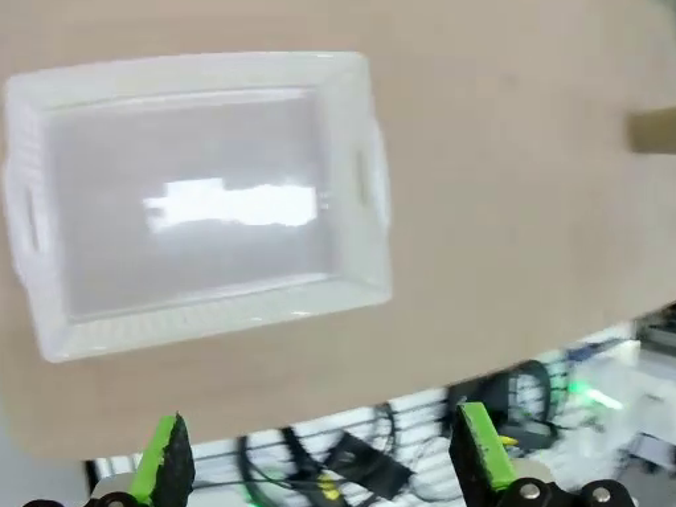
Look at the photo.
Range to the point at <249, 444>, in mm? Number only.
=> 584
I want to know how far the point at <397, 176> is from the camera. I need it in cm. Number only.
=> 49.0
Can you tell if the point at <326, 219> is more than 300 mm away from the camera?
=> Yes
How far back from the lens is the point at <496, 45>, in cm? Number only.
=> 53.9
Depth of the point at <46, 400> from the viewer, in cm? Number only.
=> 36.6
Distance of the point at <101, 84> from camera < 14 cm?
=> No
